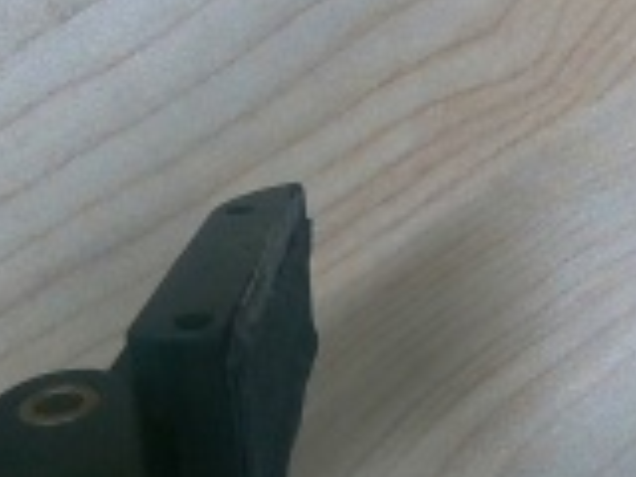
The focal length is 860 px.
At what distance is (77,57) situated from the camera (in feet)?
0.447

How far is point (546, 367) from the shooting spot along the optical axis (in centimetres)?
13.3

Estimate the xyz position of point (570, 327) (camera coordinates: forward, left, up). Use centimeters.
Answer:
(13.3, -4.1, -1.4)

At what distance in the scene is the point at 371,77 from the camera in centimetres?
13.6

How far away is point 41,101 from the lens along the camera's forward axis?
0.136m

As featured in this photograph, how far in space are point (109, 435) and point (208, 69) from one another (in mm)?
76

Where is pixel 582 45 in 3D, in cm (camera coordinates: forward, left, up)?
(13.6, -4.3, 3.1)

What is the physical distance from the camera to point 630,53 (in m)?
0.136

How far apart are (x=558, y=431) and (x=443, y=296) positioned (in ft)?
0.094

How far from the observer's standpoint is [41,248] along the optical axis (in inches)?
5.30

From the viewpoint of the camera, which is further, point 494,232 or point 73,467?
point 494,232

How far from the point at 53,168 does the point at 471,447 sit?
7.6 cm

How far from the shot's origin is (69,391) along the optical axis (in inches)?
3.10

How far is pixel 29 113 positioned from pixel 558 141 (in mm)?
81

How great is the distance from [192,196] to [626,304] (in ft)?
0.230

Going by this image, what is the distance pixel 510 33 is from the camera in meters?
0.136

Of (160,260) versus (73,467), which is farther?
(160,260)

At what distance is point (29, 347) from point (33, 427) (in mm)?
62

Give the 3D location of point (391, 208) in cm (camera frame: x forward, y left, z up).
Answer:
(13.5, -1.2, 0.5)

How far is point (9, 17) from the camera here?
137mm
